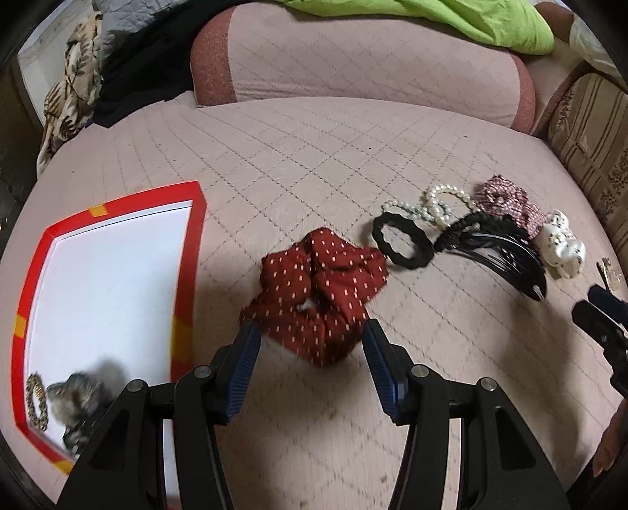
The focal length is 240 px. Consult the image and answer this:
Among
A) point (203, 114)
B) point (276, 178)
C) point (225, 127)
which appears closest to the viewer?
point (276, 178)

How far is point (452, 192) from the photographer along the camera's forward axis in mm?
218

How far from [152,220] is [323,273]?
175 millimetres

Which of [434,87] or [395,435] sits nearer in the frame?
[395,435]

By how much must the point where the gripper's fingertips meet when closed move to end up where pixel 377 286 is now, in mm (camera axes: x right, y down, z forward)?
(40, -20, 15)

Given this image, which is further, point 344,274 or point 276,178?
point 276,178

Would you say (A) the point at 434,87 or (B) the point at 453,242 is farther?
(A) the point at 434,87

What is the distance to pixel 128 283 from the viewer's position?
0.526 ft

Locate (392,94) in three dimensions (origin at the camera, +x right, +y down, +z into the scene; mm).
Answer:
(151, -316, 355)

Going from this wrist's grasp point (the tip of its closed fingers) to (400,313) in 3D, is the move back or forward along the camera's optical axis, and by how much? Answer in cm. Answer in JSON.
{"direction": "forward", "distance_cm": 3.0}

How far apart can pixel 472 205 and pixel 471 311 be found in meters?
0.118

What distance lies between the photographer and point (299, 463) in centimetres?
10.8

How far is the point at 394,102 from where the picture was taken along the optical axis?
0.341 metres

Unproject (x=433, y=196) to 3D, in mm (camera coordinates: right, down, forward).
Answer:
(116, -64, 206)

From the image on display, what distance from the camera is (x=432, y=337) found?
0.497 feet

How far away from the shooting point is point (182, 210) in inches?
7.84

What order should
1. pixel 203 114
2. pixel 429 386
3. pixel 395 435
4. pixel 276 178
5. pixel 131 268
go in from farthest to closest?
pixel 203 114
pixel 276 178
pixel 131 268
pixel 395 435
pixel 429 386

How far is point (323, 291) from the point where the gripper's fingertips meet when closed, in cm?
2.0

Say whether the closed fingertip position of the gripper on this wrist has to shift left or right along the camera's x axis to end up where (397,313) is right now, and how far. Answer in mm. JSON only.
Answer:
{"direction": "right", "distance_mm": 60}

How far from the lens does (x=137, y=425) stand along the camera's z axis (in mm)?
45

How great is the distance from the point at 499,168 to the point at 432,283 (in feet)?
0.800

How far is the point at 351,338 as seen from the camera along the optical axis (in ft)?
0.424

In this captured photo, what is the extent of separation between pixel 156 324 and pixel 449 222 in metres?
0.263

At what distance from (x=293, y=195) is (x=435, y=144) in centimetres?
21.3

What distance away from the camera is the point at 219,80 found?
32.5 centimetres

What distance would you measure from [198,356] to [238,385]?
0.082 m

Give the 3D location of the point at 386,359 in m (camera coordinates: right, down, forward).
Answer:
(0.027, 0.036, 0.082)
